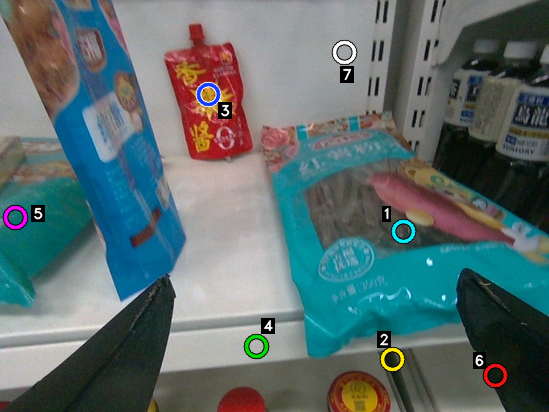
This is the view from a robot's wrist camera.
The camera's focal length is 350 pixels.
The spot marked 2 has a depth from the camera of 0.575 metres.
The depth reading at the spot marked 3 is 0.475 metres.
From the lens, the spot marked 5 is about 0.258 metres away.
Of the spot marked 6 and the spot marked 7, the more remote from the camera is the spot marked 7.
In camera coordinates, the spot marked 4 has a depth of 0.242 metres.
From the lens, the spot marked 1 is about 0.258 metres away.
